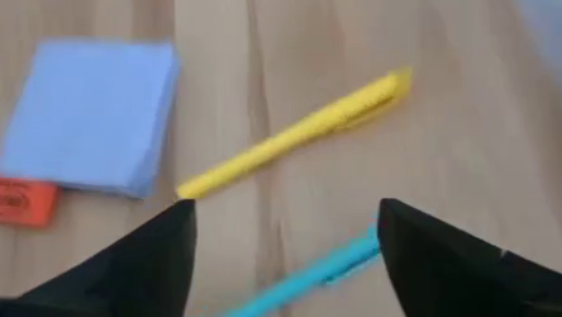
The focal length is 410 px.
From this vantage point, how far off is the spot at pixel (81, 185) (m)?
0.180 meters
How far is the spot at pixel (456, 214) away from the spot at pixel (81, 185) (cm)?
17.8 centimeters
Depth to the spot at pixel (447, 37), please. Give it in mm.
244 millimeters
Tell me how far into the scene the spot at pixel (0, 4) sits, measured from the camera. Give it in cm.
21.0 centimeters
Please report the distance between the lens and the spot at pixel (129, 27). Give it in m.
0.217 meters
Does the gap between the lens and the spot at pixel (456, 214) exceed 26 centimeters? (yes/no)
no
